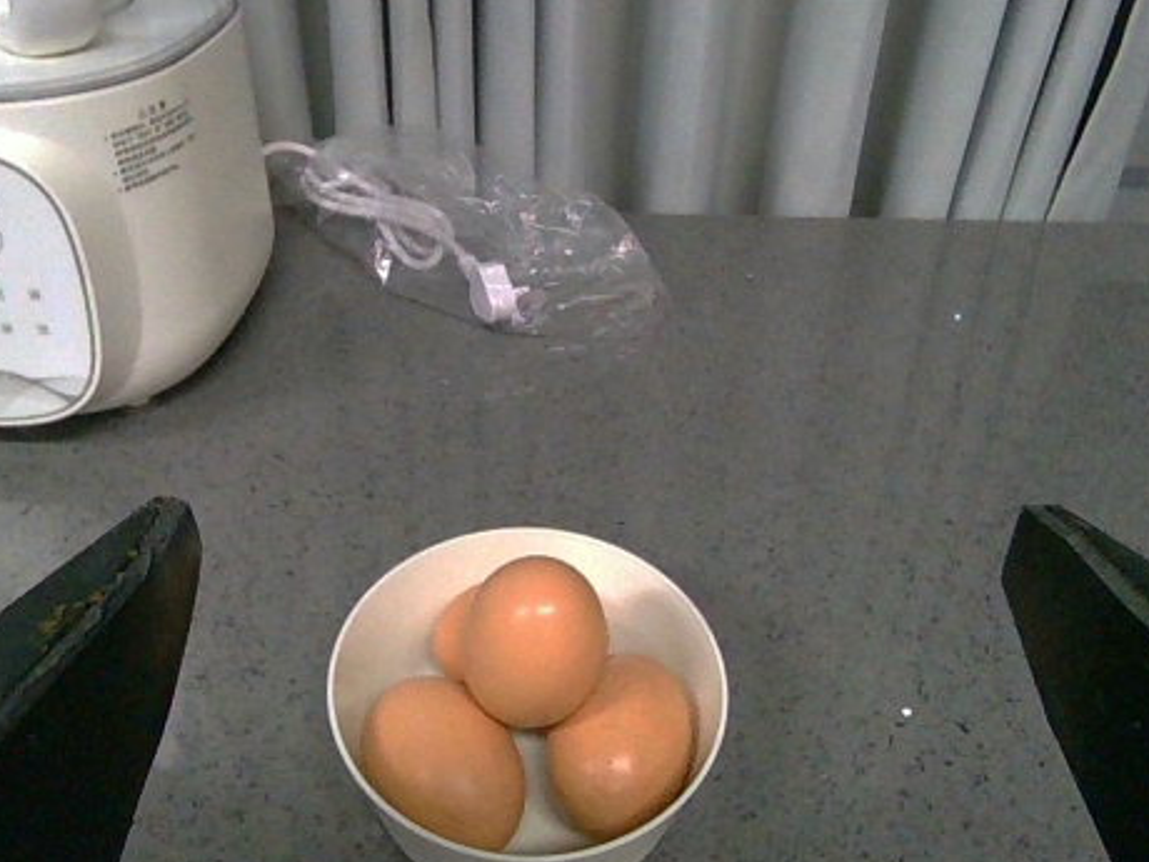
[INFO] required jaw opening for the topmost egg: 1.6 in
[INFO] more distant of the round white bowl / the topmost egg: the round white bowl
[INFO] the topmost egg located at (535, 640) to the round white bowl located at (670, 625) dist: 2.6 in
